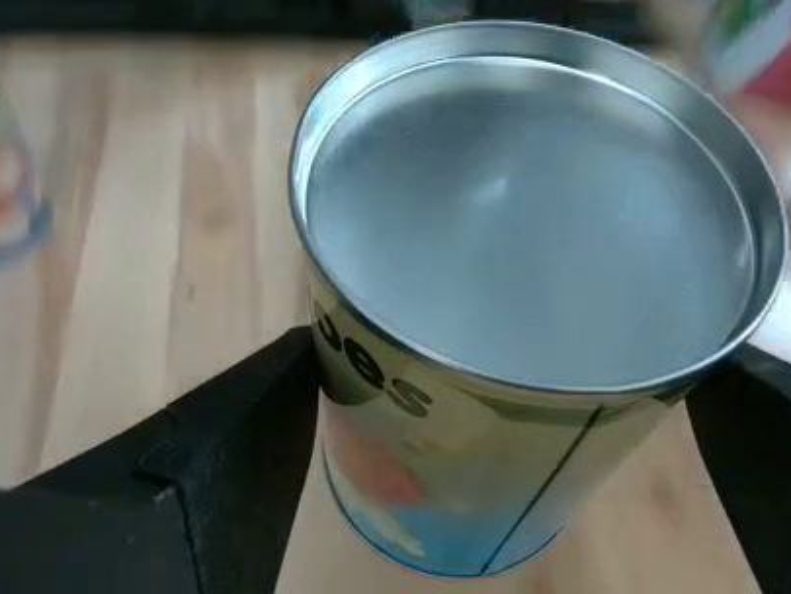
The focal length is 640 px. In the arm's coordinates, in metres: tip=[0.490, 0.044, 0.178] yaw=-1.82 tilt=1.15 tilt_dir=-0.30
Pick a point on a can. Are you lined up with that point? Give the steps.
Can: at (538, 210)
Where the gripper would land, going straight down: (519, 367)
Gap right in the picture ≈ -0.002 m
Gap up in the picture ≈ 0.006 m
Picture right, in the arm's axes = (cos(yaw), sin(yaw)) = (cos(-1.82), sin(-1.82)) = (-0.247, -0.969)
Picture up, in the arm's axes = (-sin(yaw), cos(yaw)) = (0.969, -0.247)
Move = gap right × picture right + gap up × picture up = -0.002 × (-0.247, -0.969) + 0.006 × (0.969, -0.247) = (0.006, 0.000) m
Goal = tip + move = (0.490, 0.044) + (0.006, 0.000) = (0.496, 0.044) m
Distance to move = √(0.006² + 0.000²) = 0.006 m
Lined up (within 0.02 m)? 0.006 < 0.02, so yes
